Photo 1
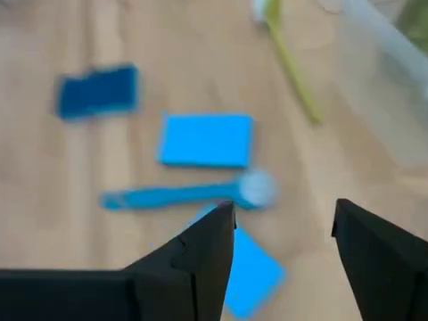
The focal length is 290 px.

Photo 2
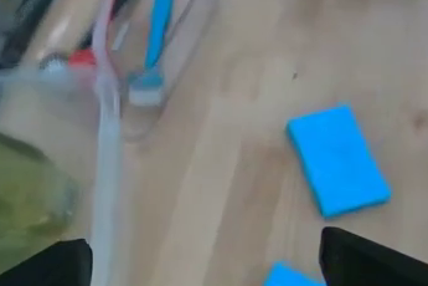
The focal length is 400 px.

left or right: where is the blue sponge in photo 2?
Right.

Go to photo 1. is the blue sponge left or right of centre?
Left.

